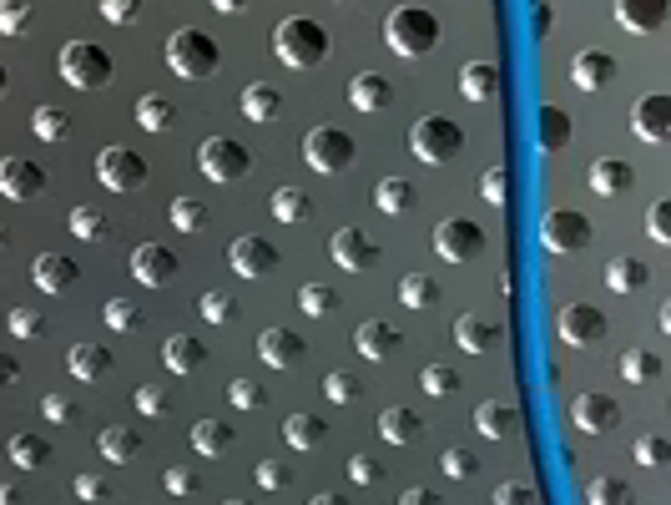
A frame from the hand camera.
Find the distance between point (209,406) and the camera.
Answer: Approximately 12.4 in
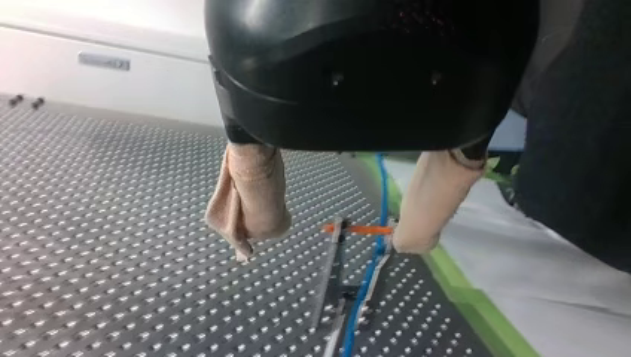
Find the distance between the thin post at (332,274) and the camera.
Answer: Approximately 8.3 in
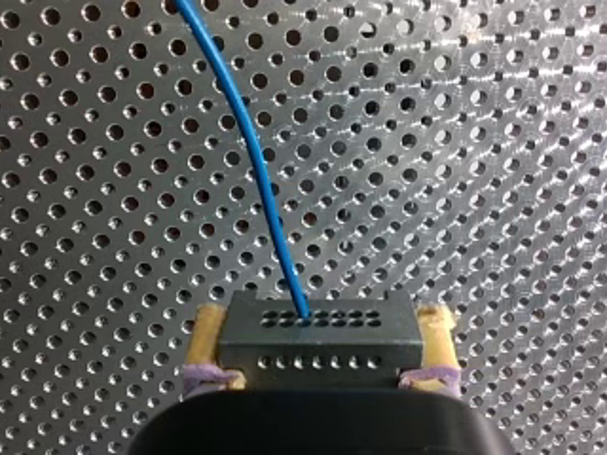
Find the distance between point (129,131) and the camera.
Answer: Approximately 12.3 in
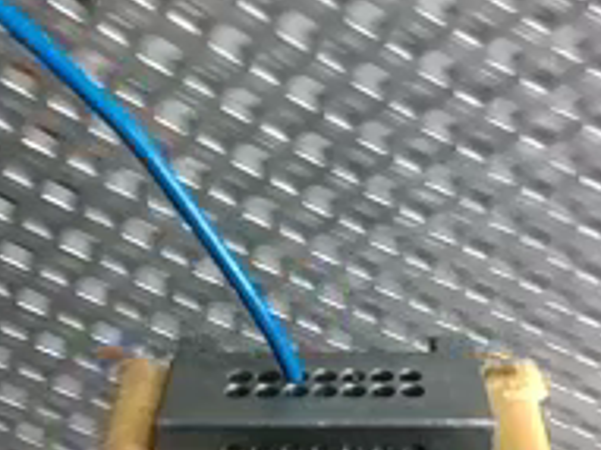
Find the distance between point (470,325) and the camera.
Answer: Approximately 13.4 in
